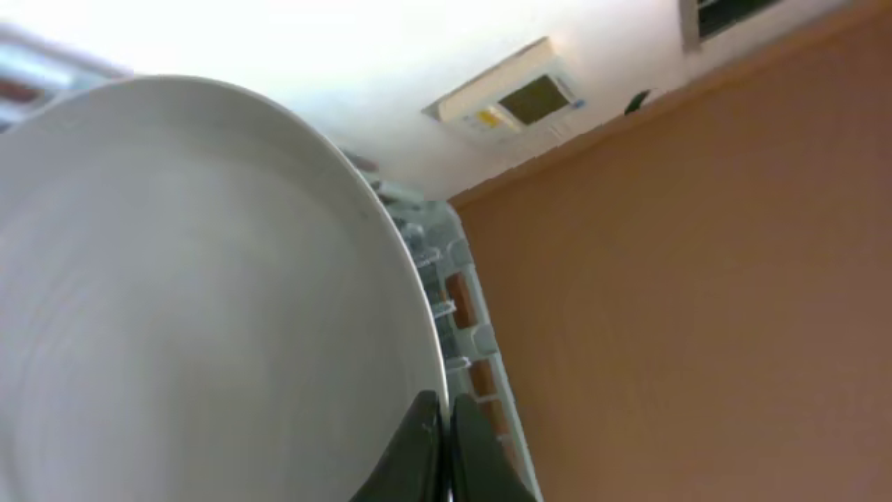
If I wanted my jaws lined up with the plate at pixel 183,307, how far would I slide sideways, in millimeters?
Left 83 millimeters.
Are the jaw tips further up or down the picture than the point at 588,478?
Up.
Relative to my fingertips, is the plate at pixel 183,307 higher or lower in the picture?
Higher.
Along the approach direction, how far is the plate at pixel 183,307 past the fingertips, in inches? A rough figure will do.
2 inches.
